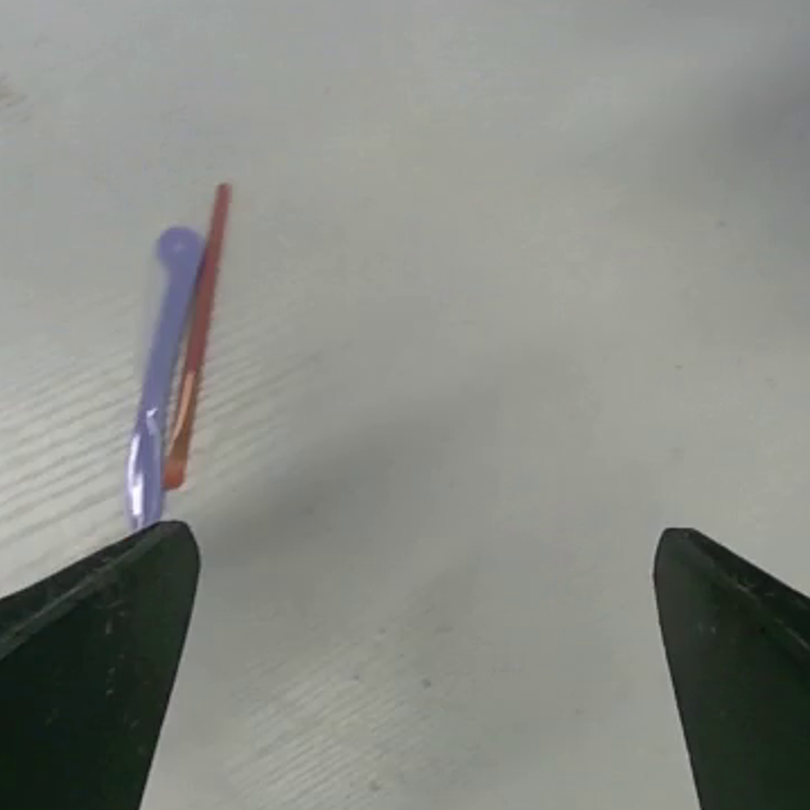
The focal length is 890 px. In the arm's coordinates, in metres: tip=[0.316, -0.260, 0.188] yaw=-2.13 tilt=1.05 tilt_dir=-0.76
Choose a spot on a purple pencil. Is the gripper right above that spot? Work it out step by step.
Purple pencil: pixel (156, 373)
Going straight down, the gripper lands at: (289, 550)
Offset right in the picture ≈ -0.046 m
Offset up in the picture ≈ 0.058 m
Picture right, in the arm's axes = (cos(yaw), sin(yaw)) = (cos(-2.13), sin(-2.13)) = (-0.531, -0.848)
Picture up, in the arm's axes = (-sin(yaw), cos(yaw)) = (0.848, -0.531)
Move = offset right × picture right + offset up × picture up = -0.046 × (-0.531, -0.848) + 0.058 × (0.848, -0.531) = (0.074, 0.008) m
Goal = tip + move = (0.316, -0.260) + (0.074, 0.008) = (0.390, -0.252) m
Length of the move = √(0.074² + 0.008²) = 0.074 m
Lined up (within 0.02 m)? 0.074 ≥ 0.02, so no
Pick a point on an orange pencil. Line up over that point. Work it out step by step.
Orange pencil: pixel (199, 328)
Going straight down, the gripper lands at: (289, 550)
Offset right in the picture ≈ -0.034 m
Offset up in the picture ≈ 0.074 m
Picture right, in the arm's axes = (cos(yaw), sin(yaw)) = (cos(-2.13), sin(-2.13)) = (-0.531, -0.848)
Picture up, in the arm's axes = (-sin(yaw), cos(yaw)) = (0.848, -0.531)
Move = offset right × picture right + offset up × picture up = -0.034 × (-0.531, -0.848) + 0.074 × (0.848, -0.531) = (0.081, -0.010) m
Goal = tip + move = (0.316, -0.260) + (0.081, -0.010) = (0.397, -0.270) m
Length of the move = √(0.081² + (-0.010)²) = 0.082 m
Lined up before moving (within 0.02 m)? 0.082 ≥ 0.02, so no
